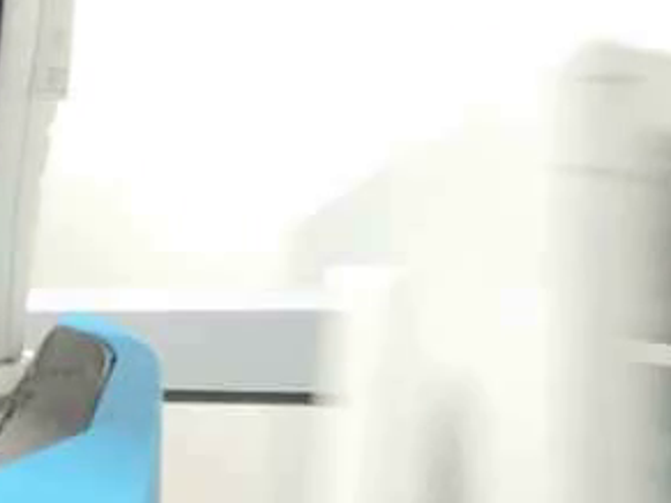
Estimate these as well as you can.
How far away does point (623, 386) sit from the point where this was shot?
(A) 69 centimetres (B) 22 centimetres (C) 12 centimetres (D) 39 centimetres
D
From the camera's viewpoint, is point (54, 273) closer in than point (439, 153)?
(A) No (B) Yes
A
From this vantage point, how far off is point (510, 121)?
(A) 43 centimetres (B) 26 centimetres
A
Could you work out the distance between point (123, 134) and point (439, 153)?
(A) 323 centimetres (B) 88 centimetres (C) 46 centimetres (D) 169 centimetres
B
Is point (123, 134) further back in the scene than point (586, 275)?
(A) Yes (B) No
A
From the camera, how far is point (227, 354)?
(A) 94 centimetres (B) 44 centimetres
B
